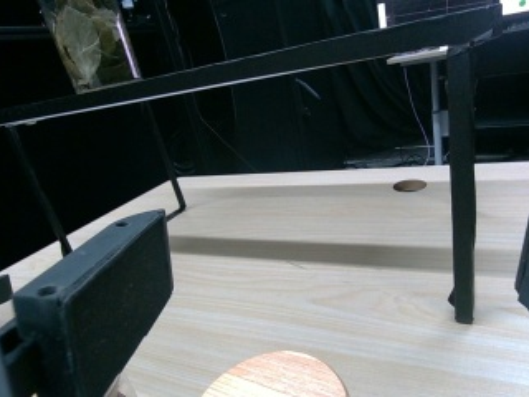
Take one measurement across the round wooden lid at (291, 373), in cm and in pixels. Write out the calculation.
Real span ≈ 5.3 cm
Opposite edges: (222, 373), (336, 373)
Span in pixels = 336 − 222 = 114 px
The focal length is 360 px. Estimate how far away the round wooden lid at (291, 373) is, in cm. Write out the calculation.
Distance from the camera = focal length × real span / span in pixels = 360 × 5.3 / 114 = 16.7 cm
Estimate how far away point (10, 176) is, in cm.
109.8
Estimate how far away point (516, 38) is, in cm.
131.6
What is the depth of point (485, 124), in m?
1.53
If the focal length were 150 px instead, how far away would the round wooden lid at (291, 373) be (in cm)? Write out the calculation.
Distance from the camera = focal length × real span / span in pixels = 150 × 5.3 / 114 = 7.0 cm
